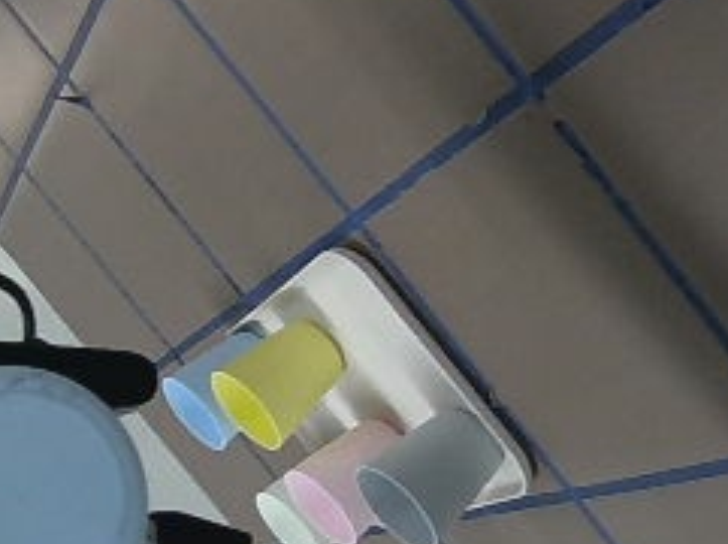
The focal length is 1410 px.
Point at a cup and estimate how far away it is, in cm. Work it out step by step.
Position in the image: (267, 388)
Edge pixels: (233, 421), (334, 339)
Size in pixels = √((334 − 233)² + (421 − 339)²) = 130 px
True size ≈ 10.0 cm
Depth = focal length × true size ÷ size in pixels = 1410 × 10.0 ÷ 130 = 108.5 cm
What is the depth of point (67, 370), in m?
0.520
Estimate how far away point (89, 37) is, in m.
1.067
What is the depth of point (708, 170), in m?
0.655
